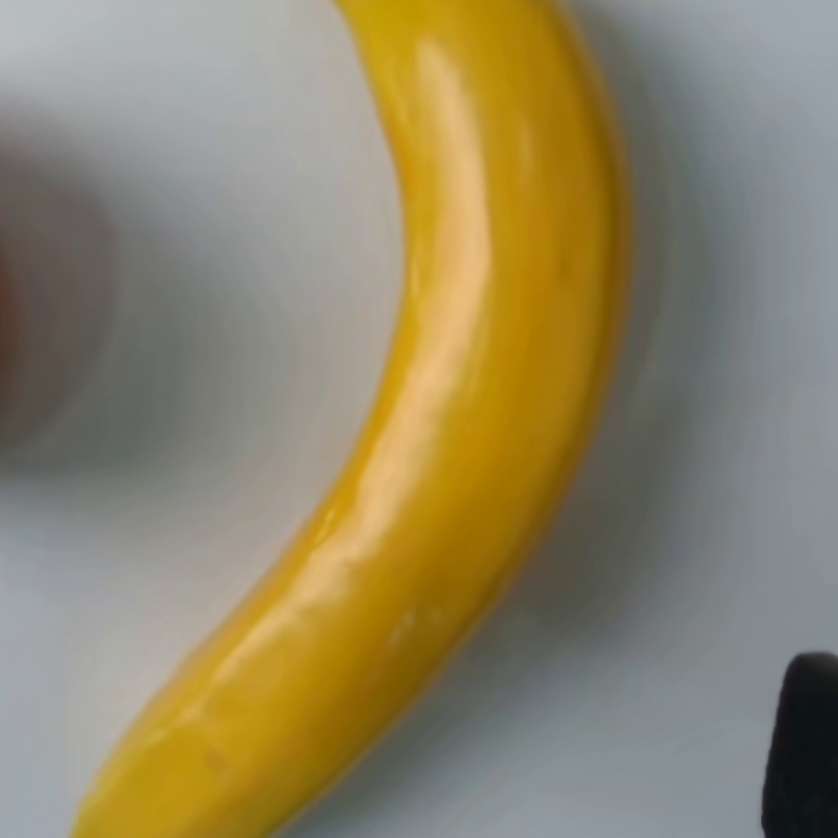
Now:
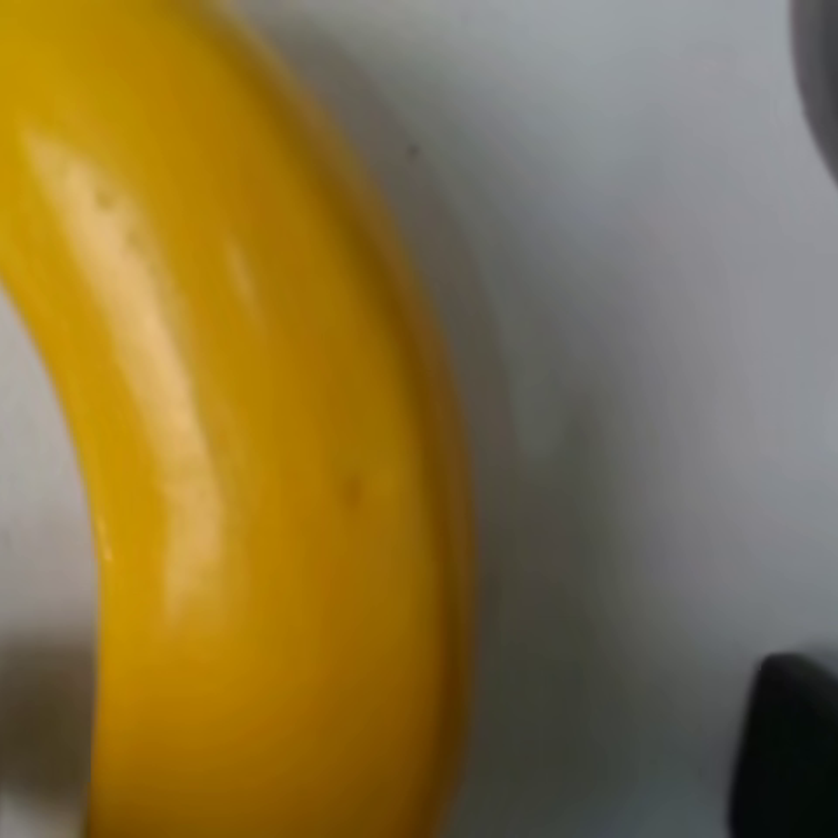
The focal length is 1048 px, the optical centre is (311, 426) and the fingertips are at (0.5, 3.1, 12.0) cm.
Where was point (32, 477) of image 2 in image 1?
[318, 234]
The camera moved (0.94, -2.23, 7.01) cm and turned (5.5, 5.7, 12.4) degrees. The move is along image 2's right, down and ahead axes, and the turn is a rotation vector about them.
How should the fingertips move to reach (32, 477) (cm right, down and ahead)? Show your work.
In image 1: (318, 234)
Lens distortion: small
Without the rotation = (318, 234) rotated by (-5.5, -5.7, -12.4) degrees = (184, 349)
Disparity in x = 184 - 32 = 152 px
Pixels from centre = 184 - 311 = -127 px
Depth = (focal length * move right - pixels from centre * move ahead) / disparity = (1048 * 0.94 - (-127) * 7.01) / 152 = (985.12 - (-890.27)) / 152 = 1875.39 / 152 = 12.3 cm
Right of the camera = (x - centre x) * depth / focal length = (32 - 311) * 12.3 / 1048 = -3.3 cm
Down from the camera = (y - centre y) * depth / focal length = (477 - 426) * 12.3 / 1048 = 0.6 cm
Offset = (right, down, depth) - fingertips = (-3.3, 0.6, 12.3) - (0.5, 3.1, 12.0) = (-3.8, -2.5, 0.3) cm
Between the fingers? no
